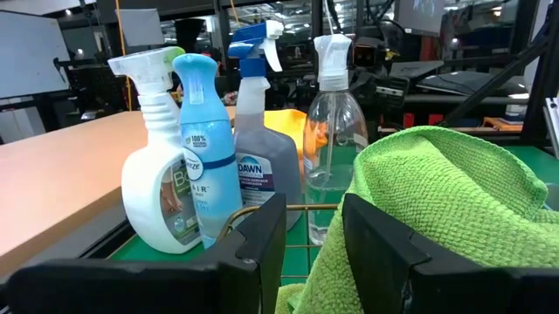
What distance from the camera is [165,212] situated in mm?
345

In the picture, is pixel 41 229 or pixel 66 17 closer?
pixel 41 229

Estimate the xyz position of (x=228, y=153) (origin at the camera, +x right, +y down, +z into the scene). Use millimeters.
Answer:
(-62, -7, 328)

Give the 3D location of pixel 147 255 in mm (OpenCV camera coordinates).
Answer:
(-183, 129, 381)

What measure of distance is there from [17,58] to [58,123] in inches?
32.37

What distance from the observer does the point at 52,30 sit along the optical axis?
3540mm

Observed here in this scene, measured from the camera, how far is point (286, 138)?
392 mm

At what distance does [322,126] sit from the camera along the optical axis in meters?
0.317

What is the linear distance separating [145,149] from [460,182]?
353 millimetres

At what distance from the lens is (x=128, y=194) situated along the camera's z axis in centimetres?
34.8

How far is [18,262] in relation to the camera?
378 mm

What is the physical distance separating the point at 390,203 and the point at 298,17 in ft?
11.905

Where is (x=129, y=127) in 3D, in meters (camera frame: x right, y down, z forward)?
(-0.585, -0.123, 1.082)

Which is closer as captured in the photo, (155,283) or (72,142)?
(155,283)

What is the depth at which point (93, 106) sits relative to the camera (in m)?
2.381

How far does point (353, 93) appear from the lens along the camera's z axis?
512mm

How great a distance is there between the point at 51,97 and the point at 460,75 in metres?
4.461

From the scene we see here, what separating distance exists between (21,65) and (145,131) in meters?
3.617

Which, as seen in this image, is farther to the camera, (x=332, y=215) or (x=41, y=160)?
(x=41, y=160)

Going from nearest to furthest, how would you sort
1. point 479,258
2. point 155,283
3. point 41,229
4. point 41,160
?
point 155,283
point 479,258
point 41,229
point 41,160

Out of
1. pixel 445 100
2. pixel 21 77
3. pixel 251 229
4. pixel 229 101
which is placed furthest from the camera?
pixel 21 77

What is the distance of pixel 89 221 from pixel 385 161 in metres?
0.528

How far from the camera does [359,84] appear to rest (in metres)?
0.517
